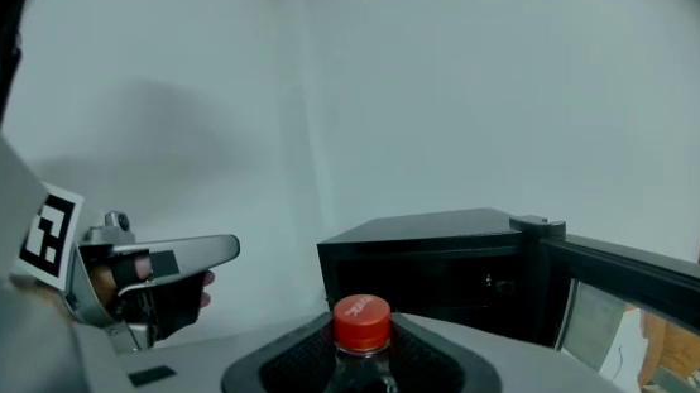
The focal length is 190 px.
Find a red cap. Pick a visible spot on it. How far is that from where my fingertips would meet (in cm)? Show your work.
Where the fingertips would meet: at (349, 312), depth ≈ 10.7 cm
Red cap: at (363, 322), depth ≈ 8.7 cm
Ahead = object depth − fingertip depth = 8.7 − 10.7 = -2.0 cm
Right of the fingertips ≈ 0.8 cm
Down from the fingertips ≈ -0.4 cm
Straight-line distance = √(ahead² + right² + down²) = √((-2.0)² + 0.8² + (-0.4)²) = 2.2 cm
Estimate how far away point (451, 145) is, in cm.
51.0
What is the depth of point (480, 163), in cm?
48.3
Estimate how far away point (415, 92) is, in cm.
53.0
